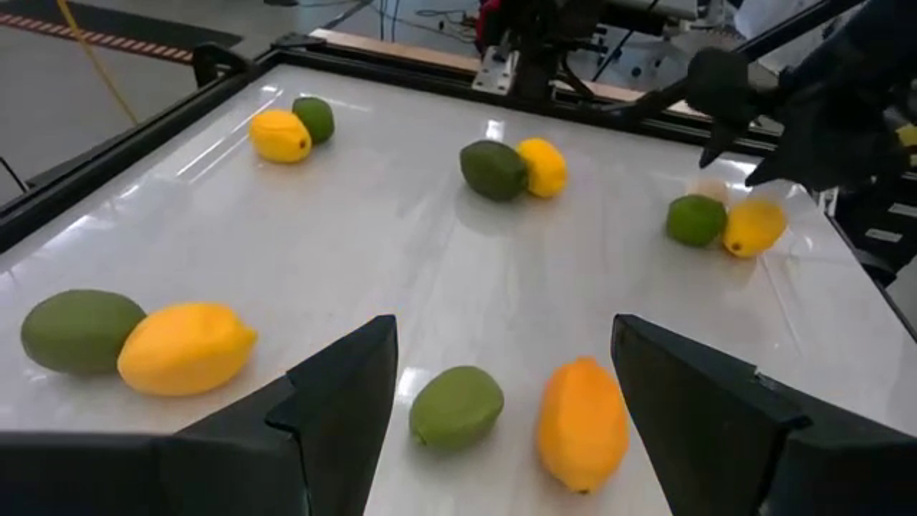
1. From the tips of the fingers, how far forward along the approach axis is the dark green oval toy fruit @ (495, 172)?
35.2 cm.
2. Does the ray from the fingers go within 1.2 cm of the dark green oval toy fruit @ (495, 172)? (Y/N)
N.
